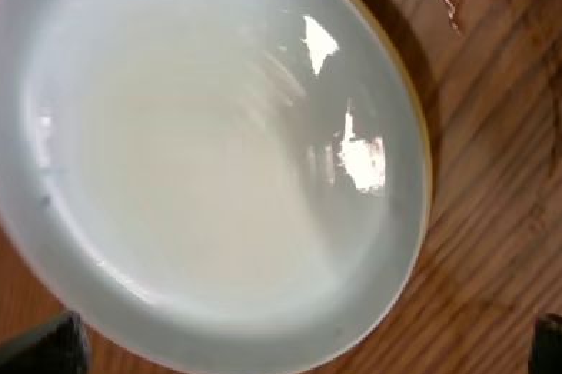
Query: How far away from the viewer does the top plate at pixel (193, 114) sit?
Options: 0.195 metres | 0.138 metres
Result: 0.195 metres
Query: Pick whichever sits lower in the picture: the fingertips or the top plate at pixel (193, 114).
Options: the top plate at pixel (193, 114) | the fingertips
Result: the fingertips
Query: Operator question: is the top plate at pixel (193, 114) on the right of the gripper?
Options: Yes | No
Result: No
